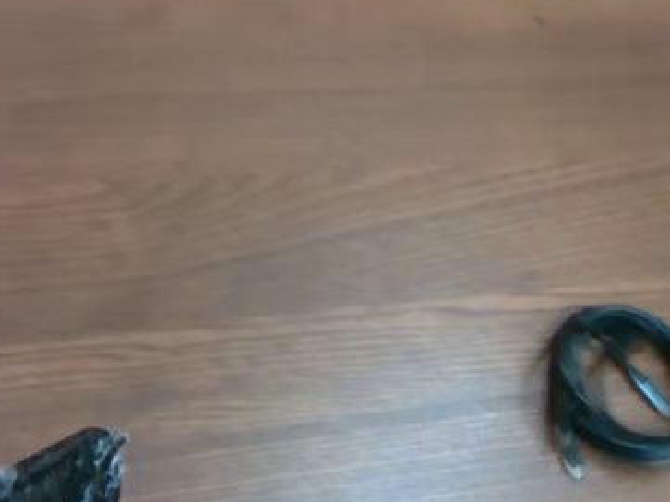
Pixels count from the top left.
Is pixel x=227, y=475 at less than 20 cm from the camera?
No.
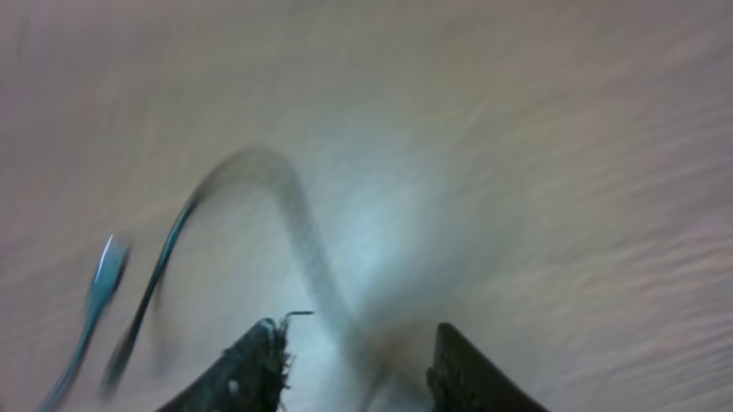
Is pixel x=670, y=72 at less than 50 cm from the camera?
Yes.
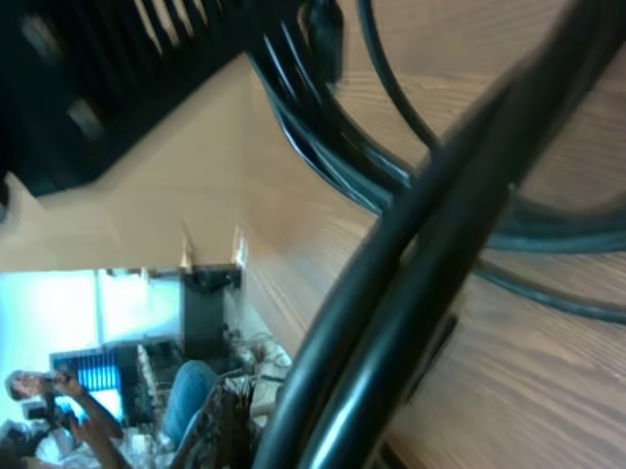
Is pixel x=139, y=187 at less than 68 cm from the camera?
No.
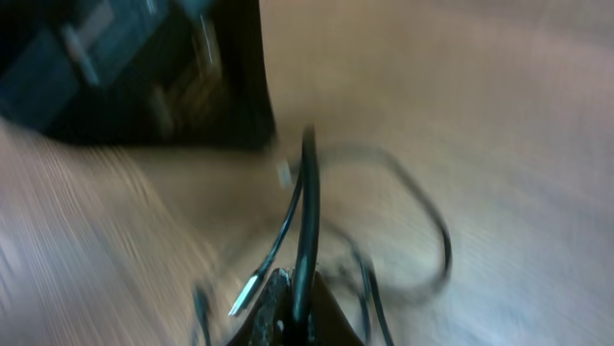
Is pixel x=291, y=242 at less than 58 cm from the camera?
Yes.
